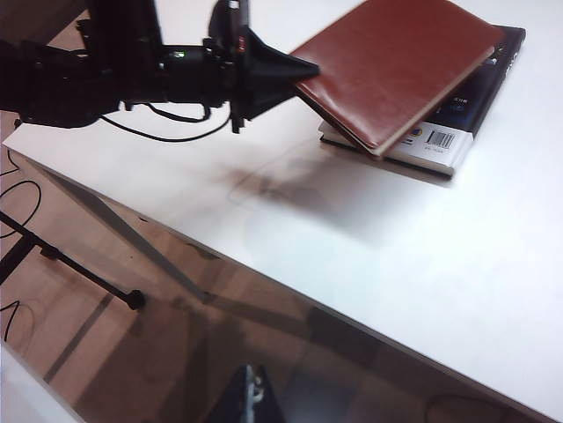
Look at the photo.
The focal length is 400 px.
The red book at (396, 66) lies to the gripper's right.
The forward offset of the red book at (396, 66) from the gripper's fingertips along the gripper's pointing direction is 38.0 cm.
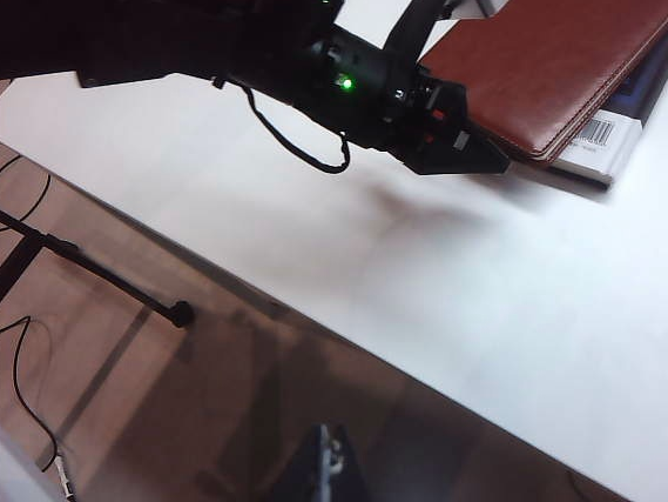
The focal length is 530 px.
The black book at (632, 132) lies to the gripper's right.
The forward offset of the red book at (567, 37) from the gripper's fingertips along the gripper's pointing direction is 38.6 cm.
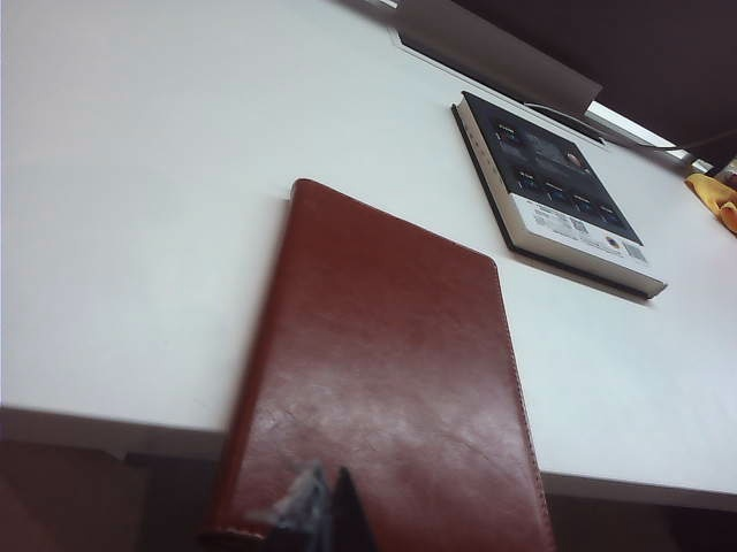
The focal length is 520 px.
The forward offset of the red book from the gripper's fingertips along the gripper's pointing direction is 12.6 cm.
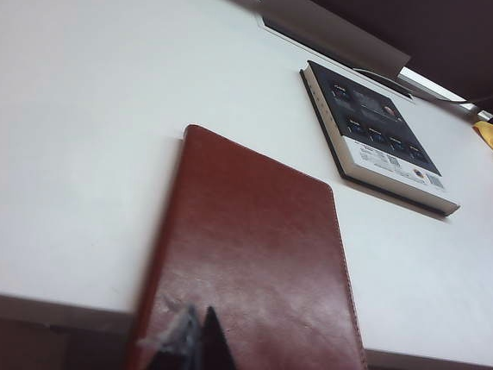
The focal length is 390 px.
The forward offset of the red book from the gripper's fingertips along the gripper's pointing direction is 12.7 cm.
